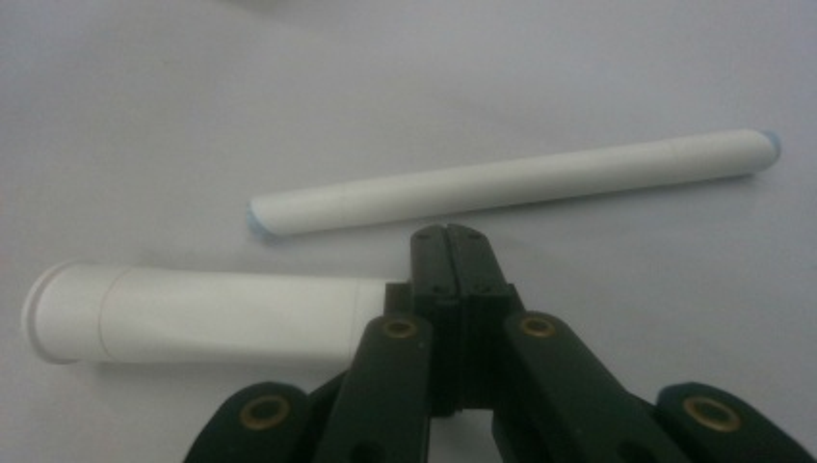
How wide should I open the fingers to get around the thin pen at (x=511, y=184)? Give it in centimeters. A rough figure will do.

1 cm.

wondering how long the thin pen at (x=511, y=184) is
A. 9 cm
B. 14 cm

B

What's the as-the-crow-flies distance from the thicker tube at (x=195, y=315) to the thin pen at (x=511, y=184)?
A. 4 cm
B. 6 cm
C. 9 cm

C

